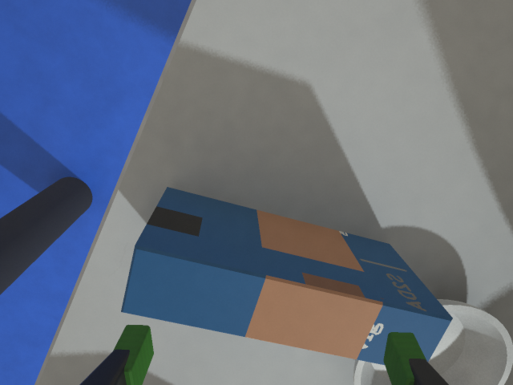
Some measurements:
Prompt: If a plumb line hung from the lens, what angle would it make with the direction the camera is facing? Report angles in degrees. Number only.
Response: 20

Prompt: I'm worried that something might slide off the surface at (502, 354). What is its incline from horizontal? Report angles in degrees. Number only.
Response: 76

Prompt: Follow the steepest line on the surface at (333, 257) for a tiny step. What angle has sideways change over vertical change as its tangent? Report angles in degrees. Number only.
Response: 0

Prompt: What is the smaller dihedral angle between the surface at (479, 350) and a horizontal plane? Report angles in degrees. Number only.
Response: 51

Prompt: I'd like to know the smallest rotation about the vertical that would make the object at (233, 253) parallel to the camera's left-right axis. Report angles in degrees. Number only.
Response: 17

